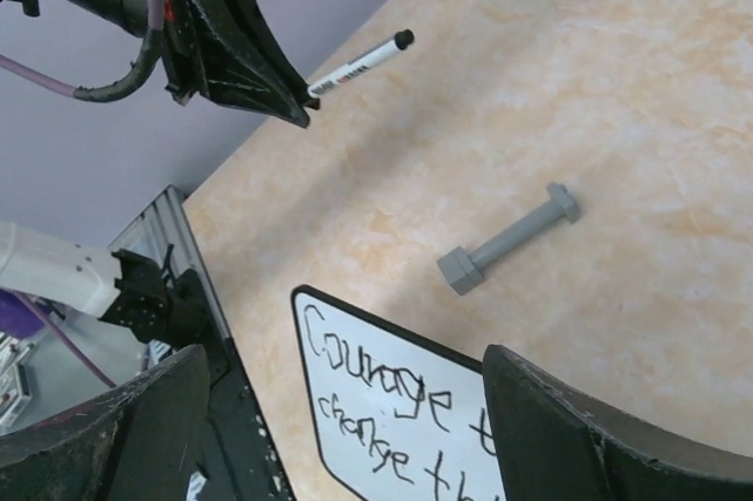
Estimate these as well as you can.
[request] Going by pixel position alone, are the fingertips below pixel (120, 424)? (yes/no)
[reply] No.
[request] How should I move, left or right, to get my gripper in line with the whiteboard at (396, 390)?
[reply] Right!
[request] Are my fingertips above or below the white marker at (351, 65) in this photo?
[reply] The fingertips appear below the white marker at (351, 65) in the photo.
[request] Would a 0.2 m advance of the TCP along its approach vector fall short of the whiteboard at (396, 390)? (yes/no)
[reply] No
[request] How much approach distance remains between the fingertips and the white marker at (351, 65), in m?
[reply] 0.244 m more.
